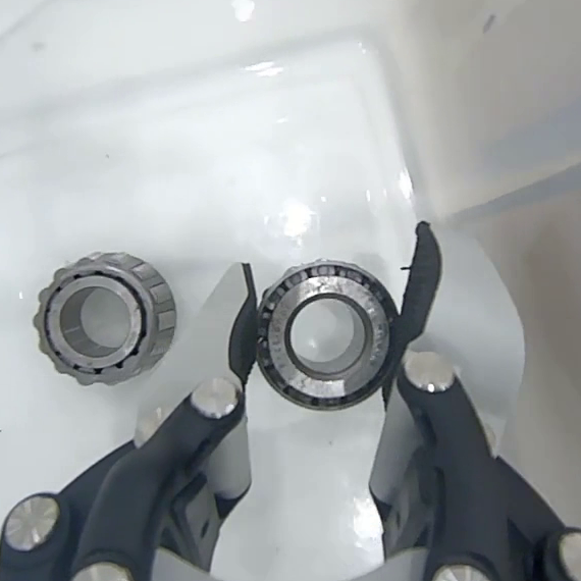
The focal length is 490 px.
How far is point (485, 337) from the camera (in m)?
0.091
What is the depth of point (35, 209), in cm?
14.8
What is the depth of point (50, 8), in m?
0.148
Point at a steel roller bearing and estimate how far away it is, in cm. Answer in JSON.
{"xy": [105, 318], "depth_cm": 14.3}
